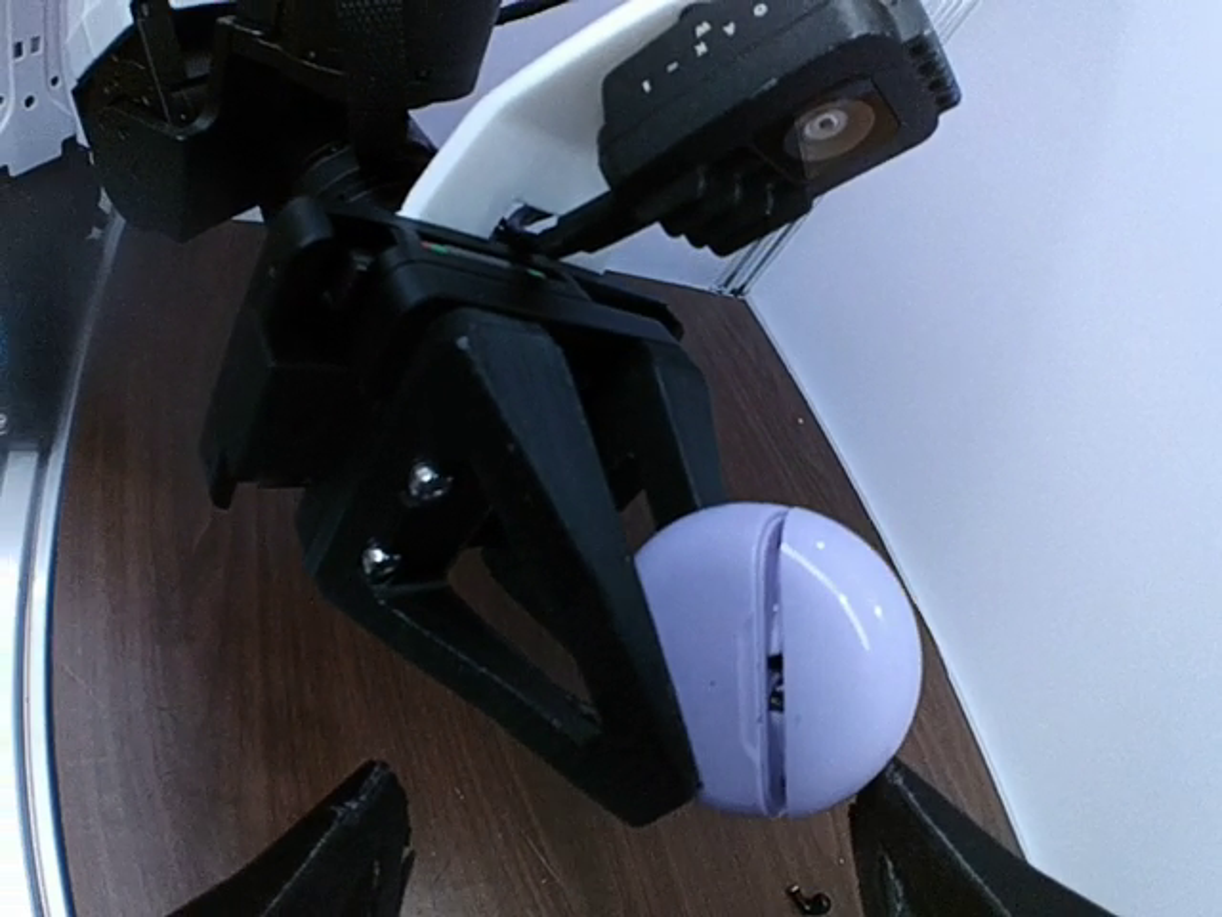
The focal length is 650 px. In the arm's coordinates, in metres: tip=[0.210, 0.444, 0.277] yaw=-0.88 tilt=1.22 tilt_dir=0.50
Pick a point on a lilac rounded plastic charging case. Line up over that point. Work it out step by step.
Lilac rounded plastic charging case: pixel (804, 660)
Going straight down, the gripper lands at: (630, 801)
Error right in the image: about 0.009 m
Error up in the image: about 0.012 m
Image right, in the arm's axes = (cos(yaw), sin(yaw)) = (cos(-0.88), sin(-0.88)) = (0.637, -0.771)
Image up, in the arm's axes = (-sin(yaw), cos(yaw)) = (0.771, 0.637)
Move = error right * image right + error up * image up = 0.009 * (0.637, -0.771) + 0.012 * (0.771, 0.637) = (0.015, 0.001) m
Goal = tip + move = (0.210, 0.444) + (0.015, 0.001) = (0.225, 0.445) m
Distance to move = sqrt(0.015^2 + 0.001^2) = 0.015 m
Lined up before the move (within 0.02 m)? 0.015 < 0.02, so yes
